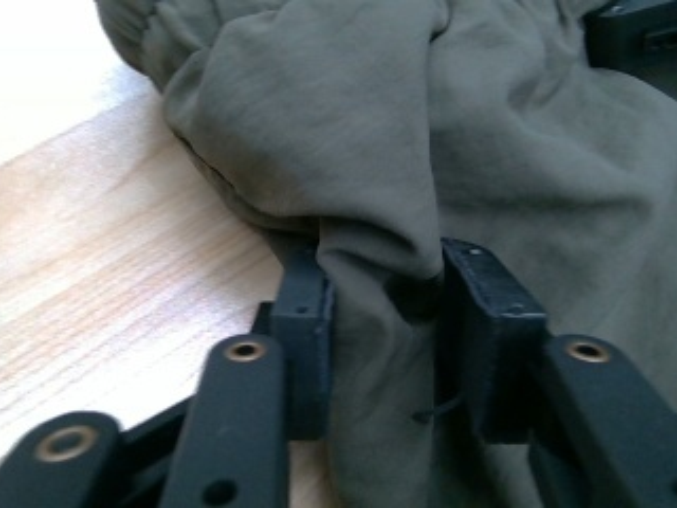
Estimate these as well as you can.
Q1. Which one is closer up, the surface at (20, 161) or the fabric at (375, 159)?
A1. fabric at (375, 159)

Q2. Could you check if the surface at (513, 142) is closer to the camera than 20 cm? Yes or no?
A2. yes

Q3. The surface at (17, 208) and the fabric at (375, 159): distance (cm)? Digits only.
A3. 8.8

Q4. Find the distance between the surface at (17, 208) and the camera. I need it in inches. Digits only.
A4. 4.4

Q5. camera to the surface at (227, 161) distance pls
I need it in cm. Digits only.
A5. 9.0

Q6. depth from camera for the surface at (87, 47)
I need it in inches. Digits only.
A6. 5.4

